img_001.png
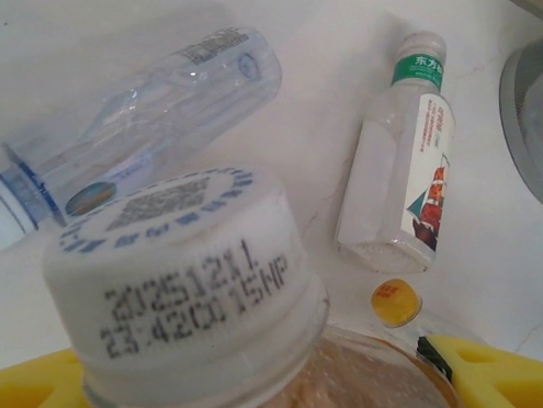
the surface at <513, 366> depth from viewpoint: 7.4 centimetres
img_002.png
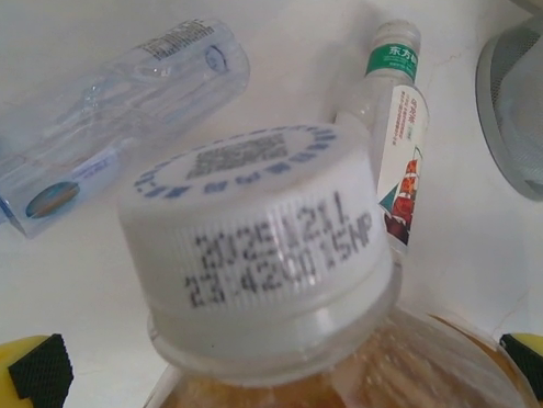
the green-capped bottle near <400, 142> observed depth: 29.6 centimetres
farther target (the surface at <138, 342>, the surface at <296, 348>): The surface at <138, 342>
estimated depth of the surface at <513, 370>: 8.8 centimetres
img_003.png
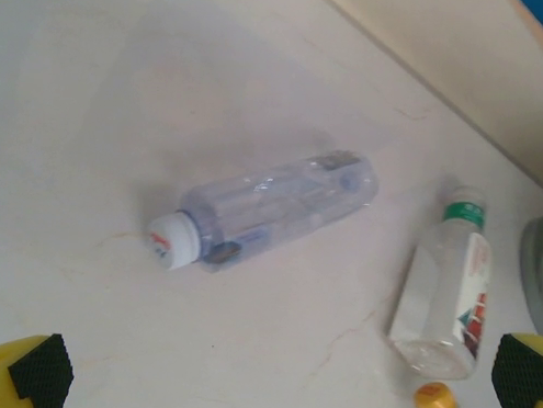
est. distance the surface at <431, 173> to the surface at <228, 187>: 29.8 centimetres
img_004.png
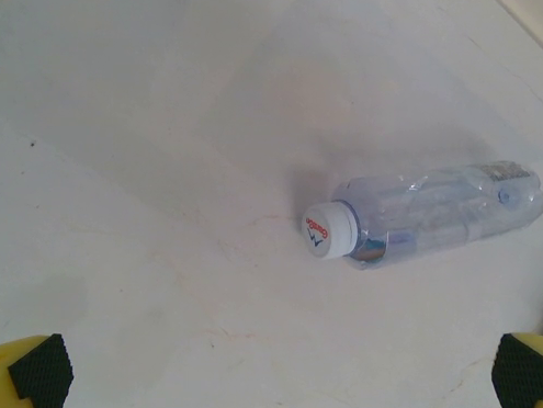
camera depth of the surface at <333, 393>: 26.0 centimetres
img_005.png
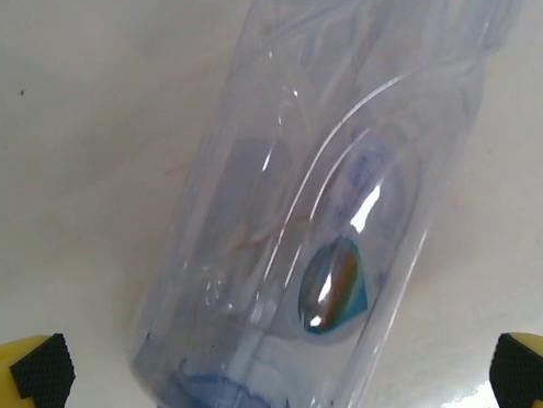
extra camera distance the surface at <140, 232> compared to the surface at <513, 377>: 4.1 centimetres
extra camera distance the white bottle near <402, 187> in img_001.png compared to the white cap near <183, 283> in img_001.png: 22.7 centimetres
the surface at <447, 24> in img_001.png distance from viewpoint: 44.9 centimetres
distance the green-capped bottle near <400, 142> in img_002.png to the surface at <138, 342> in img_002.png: 21.0 centimetres
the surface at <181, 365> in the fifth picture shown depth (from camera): 13.1 centimetres
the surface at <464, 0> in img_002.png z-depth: 48.7 centimetres
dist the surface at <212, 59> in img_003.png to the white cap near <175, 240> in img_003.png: 17.3 centimetres
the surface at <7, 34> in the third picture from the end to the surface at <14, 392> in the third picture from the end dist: 25.4 centimetres
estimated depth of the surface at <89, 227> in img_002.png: 24.2 centimetres
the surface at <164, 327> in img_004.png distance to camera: 22.5 centimetres
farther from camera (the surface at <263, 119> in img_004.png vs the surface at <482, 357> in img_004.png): The surface at <482, 357> in img_004.png
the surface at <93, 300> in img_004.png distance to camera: 21.3 centimetres
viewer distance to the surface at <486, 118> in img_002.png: 46.3 centimetres
